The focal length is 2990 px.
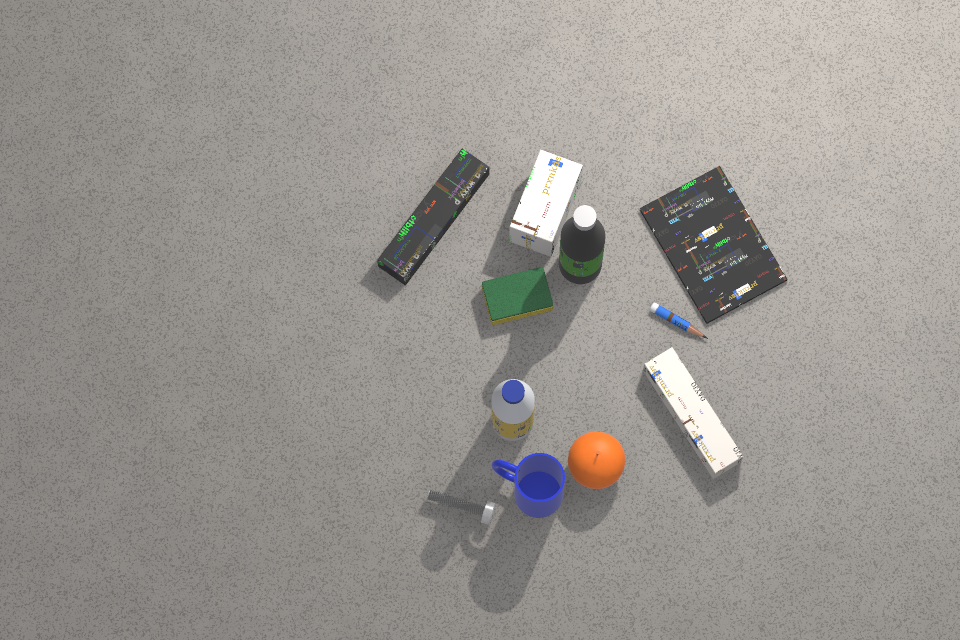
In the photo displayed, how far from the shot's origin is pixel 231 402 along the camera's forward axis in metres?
4.083

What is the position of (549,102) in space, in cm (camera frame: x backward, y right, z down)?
(-418.8, 9.7, -30.5)

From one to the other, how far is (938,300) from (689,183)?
37.9 centimetres

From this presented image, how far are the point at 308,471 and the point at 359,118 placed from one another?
508 mm

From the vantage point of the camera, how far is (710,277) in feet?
13.495

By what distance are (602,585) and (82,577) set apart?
701mm

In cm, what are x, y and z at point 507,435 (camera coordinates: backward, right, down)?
(-403.8, 3.7, 15.6)

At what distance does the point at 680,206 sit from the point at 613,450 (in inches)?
14.75

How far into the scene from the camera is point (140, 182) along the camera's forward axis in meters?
4.163

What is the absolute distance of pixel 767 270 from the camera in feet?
13.502

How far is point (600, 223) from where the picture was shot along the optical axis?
157.26 inches

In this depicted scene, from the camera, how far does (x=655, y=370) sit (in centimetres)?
405.0

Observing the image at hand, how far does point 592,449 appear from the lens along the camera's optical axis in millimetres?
3992

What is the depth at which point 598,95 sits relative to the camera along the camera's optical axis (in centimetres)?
419.0

